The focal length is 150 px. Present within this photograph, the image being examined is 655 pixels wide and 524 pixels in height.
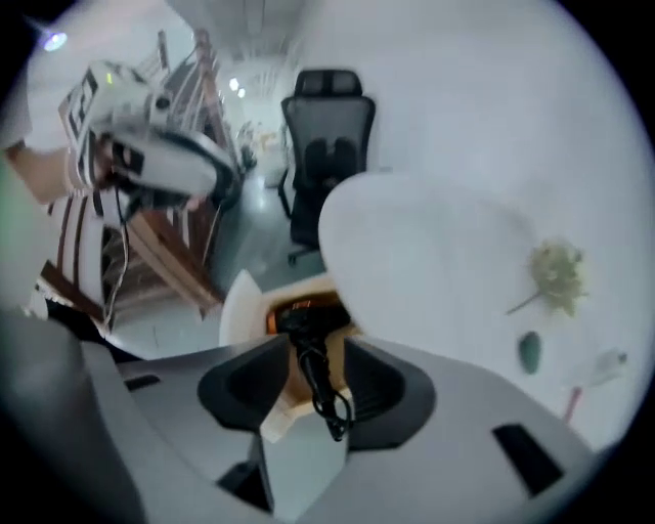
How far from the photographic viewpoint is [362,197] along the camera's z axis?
291mm

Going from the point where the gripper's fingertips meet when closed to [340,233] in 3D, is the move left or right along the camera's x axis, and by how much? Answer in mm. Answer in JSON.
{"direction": "right", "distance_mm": 29}

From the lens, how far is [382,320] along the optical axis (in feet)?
0.49

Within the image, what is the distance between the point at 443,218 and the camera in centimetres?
26.4

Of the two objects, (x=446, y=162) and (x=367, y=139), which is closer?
(x=446, y=162)

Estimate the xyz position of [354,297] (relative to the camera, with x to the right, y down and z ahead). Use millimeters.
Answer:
(32, 41, 166)

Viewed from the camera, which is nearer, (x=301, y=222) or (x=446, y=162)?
(x=446, y=162)

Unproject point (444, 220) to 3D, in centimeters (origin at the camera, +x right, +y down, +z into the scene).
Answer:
(23.8, -8.0, 25.9)

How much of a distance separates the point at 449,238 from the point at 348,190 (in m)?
0.21

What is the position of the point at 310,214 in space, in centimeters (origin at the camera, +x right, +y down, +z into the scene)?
(-8.4, -26.2, 85.8)

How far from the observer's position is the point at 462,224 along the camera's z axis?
0.25 m

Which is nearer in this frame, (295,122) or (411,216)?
(411,216)

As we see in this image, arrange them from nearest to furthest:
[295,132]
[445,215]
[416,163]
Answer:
[445,215] → [416,163] → [295,132]

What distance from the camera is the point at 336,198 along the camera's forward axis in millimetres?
286

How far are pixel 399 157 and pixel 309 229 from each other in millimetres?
600

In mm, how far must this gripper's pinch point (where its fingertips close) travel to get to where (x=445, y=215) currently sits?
339

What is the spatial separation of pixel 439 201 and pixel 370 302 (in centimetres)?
32.0

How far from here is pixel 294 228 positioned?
2.607 ft

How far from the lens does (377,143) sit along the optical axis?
0.76 m

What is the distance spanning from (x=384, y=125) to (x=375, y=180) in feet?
2.18

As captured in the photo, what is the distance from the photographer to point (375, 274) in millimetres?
188

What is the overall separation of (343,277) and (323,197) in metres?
0.89

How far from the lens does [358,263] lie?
7.81 inches

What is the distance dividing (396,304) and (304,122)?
1000mm

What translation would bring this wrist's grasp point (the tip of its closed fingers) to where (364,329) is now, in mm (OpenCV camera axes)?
(45, 14, 35)

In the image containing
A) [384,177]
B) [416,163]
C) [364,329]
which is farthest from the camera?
[416,163]
